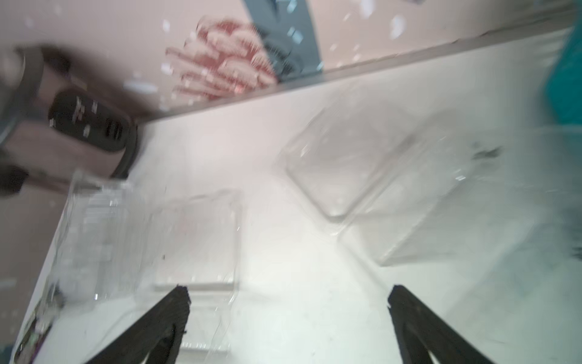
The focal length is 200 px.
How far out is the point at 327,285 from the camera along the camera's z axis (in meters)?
0.243

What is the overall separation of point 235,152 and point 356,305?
268 mm

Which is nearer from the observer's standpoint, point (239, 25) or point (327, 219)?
point (327, 219)

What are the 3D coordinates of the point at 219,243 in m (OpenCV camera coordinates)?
(-0.105, 0.088, 0.306)

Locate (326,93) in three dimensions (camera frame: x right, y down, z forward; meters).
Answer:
(0.060, -0.127, 0.324)

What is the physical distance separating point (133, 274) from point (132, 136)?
24.1 centimetres

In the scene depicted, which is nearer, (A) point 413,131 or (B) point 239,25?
(A) point 413,131

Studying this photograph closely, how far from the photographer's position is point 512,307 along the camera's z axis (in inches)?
7.40

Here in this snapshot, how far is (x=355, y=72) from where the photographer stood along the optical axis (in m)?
0.331

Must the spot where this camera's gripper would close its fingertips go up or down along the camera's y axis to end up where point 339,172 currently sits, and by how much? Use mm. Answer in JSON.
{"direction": "up", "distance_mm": 60}

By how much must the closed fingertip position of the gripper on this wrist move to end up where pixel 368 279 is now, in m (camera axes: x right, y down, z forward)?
(0.089, 0.054, 0.136)

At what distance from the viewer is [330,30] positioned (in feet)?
0.998

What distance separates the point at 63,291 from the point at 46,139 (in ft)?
0.886

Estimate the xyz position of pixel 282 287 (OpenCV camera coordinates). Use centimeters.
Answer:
(-0.8, 12.6, 25.8)

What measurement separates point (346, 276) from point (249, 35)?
0.349 metres

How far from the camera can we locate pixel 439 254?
8.55 inches

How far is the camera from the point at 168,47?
0.341m

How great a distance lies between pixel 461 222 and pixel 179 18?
1.455 feet

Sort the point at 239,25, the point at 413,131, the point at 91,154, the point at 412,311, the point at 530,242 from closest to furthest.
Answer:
the point at 412,311 → the point at 530,242 → the point at 413,131 → the point at 239,25 → the point at 91,154

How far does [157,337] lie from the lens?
7.3 centimetres

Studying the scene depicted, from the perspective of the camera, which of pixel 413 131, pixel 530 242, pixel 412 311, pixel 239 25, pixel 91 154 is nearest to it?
pixel 412 311

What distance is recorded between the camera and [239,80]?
39.2 centimetres

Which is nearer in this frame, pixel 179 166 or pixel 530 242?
pixel 530 242

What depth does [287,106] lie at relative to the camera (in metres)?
0.341

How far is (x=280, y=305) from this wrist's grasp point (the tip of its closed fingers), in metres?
0.184

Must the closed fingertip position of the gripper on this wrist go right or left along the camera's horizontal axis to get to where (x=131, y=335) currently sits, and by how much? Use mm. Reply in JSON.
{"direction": "left", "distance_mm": 51}

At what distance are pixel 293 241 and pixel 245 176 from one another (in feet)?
0.411
